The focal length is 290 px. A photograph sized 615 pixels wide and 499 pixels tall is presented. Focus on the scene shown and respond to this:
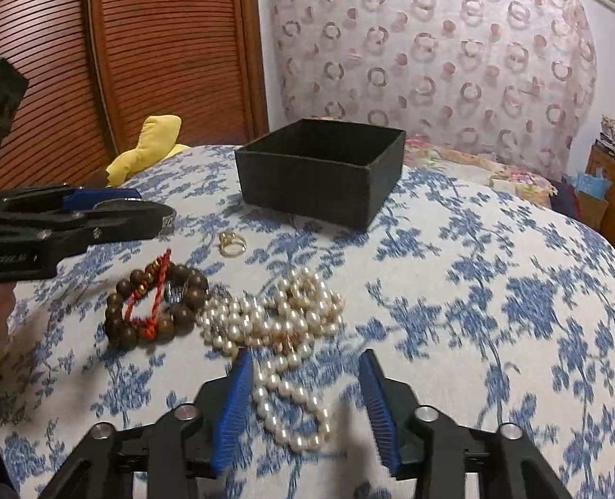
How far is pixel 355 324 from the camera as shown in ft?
0.546

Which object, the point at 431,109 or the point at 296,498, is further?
the point at 431,109

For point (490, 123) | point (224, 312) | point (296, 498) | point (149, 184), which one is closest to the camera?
point (296, 498)

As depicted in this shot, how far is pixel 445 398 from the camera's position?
0.124m

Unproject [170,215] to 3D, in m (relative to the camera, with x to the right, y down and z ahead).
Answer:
(-0.082, -0.022, 0.163)

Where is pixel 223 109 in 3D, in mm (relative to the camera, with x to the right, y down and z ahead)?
(-363, -624, 1154)

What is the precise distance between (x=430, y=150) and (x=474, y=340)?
1.266 meters

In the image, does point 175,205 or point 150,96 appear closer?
point 175,205

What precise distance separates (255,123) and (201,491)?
5.007 feet

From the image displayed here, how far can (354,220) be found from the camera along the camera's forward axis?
0.773 ft

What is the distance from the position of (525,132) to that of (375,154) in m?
1.925

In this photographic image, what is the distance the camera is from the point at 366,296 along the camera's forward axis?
184mm

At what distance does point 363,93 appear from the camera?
1879mm

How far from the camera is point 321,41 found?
1.755 m

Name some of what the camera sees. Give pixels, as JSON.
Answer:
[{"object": "pearl necklace", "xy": [281, 325]}, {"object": "small gold ring", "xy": [231, 244]}]

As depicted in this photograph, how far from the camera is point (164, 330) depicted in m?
0.159

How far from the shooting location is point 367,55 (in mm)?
1698

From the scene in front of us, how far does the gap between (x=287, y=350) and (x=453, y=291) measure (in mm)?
118
